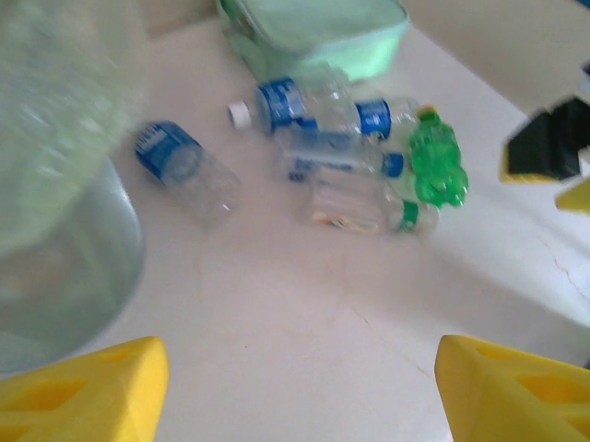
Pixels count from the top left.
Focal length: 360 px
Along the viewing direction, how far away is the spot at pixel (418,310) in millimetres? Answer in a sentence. It's roughly 407 mm from the lens.
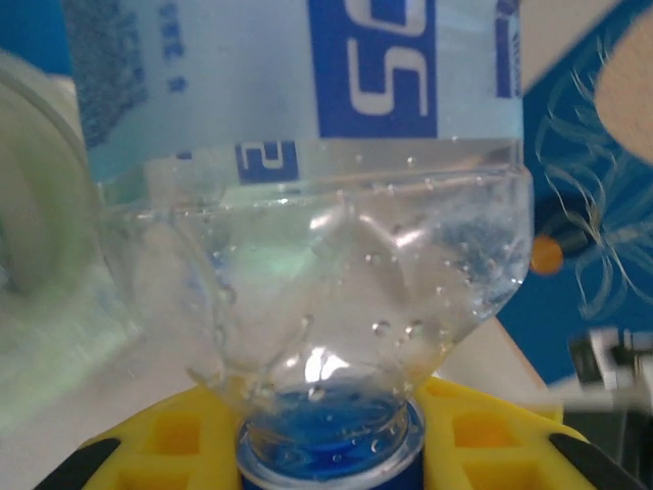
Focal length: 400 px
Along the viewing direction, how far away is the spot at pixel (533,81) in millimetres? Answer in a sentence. It's roughly 631 mm from the lens.
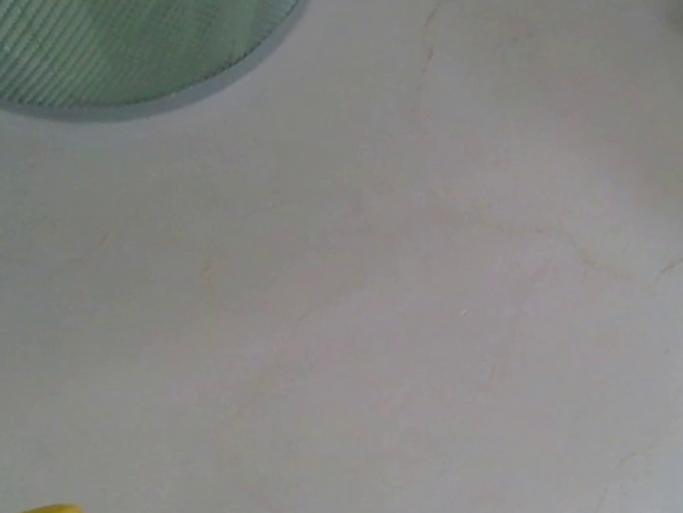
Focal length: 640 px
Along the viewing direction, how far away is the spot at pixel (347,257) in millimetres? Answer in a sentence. It's roughly 276 mm from the lens.
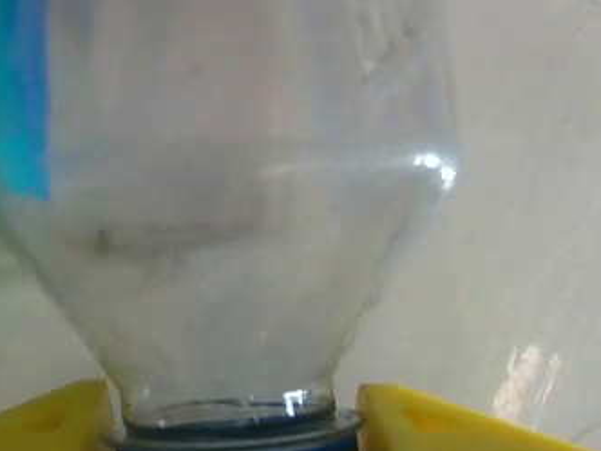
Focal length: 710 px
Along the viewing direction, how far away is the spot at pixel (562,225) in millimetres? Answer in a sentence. It's roughly 131 mm from the lens.
